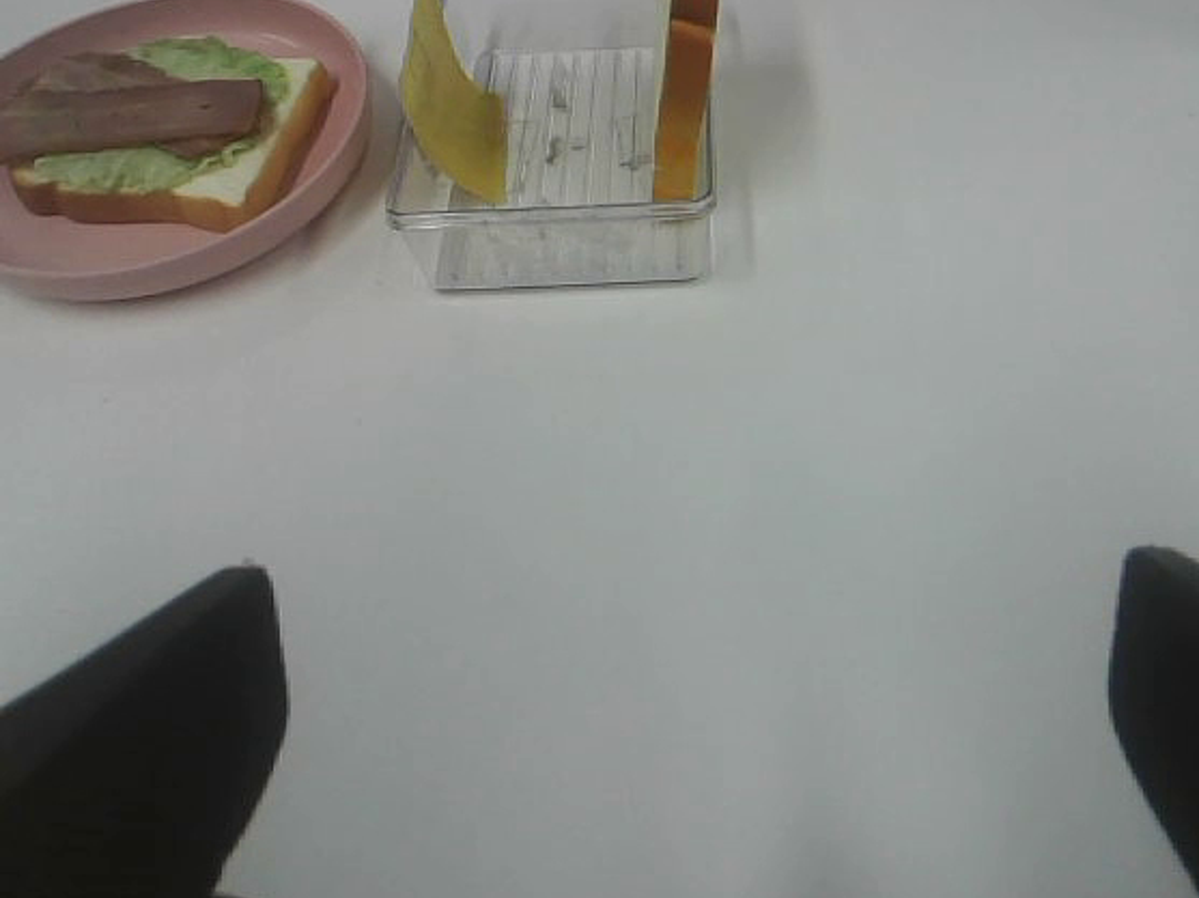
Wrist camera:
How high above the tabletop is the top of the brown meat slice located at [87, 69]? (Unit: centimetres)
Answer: 3
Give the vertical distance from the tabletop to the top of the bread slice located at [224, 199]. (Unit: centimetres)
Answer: 2
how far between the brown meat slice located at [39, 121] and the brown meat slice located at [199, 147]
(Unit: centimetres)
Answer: 8
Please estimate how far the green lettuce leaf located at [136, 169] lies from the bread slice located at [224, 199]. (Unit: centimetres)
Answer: 5
